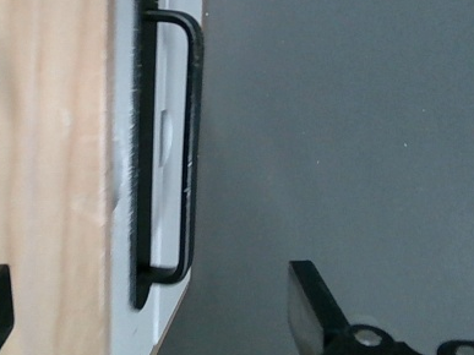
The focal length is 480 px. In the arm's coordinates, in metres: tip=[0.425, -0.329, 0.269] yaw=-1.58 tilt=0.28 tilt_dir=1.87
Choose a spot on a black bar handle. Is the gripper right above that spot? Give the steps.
Black bar handle: at (190, 147)
Going straight down, the gripper lands at: (250, 131)
Error right in the image: about -0.015 m
Error up in the image: about 0.024 m, after correcting for the viewing angle (in raw pixels, the point is below the landing spot)
Image right, in the arm's axes = (cos(yaw), sin(yaw)) = (cos(-1.58), sin(-1.58)) = (-0.009, -1.000)
Image up, in the arm's axes = (-sin(yaw), cos(yaw)) = (1.000, -0.009)
Move = error right * image right + error up * image up = -0.015 * (-0.009, -1.000) + 0.024 * (1.000, -0.009) = (0.024, 0.015) m
Target = tip + move = (0.425, -0.329) + (0.024, 0.015) = (0.449, -0.314) m
Distance to move = sqrt(0.024^2 + 0.015^2) = 0.028 m
Lined up (within 0.02 m)? 0.028 >= 0.02, so no
